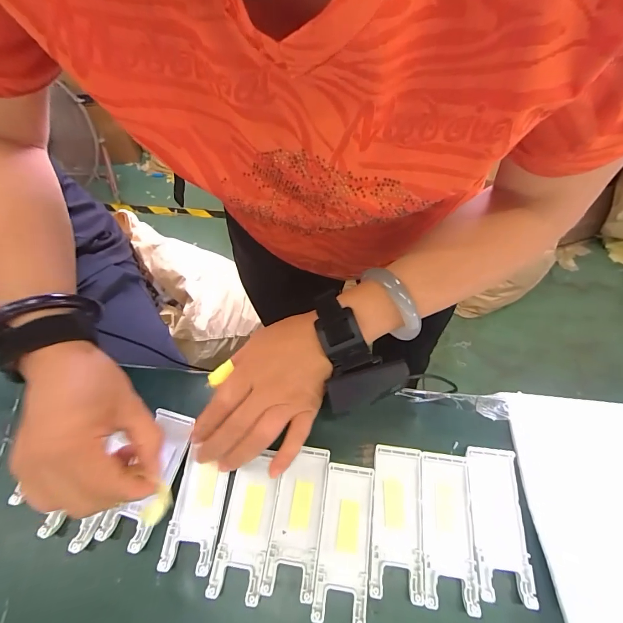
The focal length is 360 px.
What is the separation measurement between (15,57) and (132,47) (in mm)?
85

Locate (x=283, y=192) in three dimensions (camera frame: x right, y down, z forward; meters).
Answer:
(-0.020, -0.085, 0.258)

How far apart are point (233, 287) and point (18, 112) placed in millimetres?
610

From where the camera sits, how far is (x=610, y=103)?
0.178m

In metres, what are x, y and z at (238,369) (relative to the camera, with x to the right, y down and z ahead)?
(-0.061, 0.048, 0.301)

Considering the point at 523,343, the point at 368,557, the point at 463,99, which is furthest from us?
the point at 523,343

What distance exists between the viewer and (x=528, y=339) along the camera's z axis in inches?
45.20

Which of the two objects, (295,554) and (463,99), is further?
(295,554)

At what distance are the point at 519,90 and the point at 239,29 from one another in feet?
0.426

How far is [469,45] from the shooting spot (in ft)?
0.527

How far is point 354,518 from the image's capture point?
0.967 ft

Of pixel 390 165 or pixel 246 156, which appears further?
pixel 246 156

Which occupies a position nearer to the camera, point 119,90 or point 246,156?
point 119,90

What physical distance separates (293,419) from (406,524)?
12.5 cm

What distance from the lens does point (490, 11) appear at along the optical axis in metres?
0.148

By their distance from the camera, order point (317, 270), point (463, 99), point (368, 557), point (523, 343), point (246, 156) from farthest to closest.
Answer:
point (523, 343)
point (317, 270)
point (368, 557)
point (246, 156)
point (463, 99)

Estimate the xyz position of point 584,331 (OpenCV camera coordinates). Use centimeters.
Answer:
(87.8, 6.5, 116.0)

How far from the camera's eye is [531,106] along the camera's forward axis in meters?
0.163

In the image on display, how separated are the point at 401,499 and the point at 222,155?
0.982 ft

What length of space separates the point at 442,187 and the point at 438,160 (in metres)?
0.017

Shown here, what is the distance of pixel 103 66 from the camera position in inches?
7.69

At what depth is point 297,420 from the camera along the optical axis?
291 millimetres

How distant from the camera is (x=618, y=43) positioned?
0.137 m
